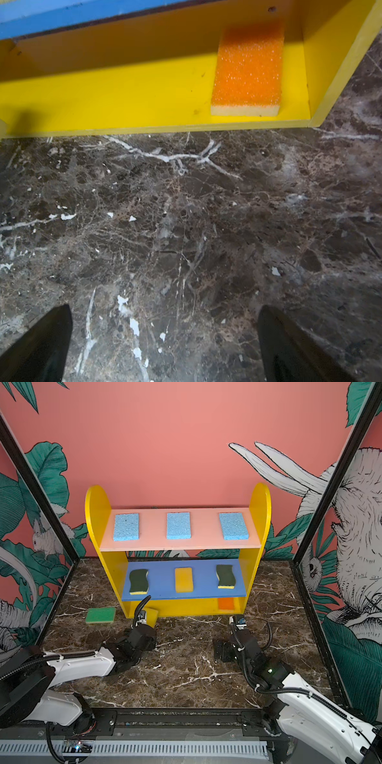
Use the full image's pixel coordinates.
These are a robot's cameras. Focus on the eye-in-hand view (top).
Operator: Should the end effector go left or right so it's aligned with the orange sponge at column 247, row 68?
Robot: right
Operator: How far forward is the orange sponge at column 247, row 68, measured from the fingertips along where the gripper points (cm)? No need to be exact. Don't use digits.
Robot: twenty-one centimetres
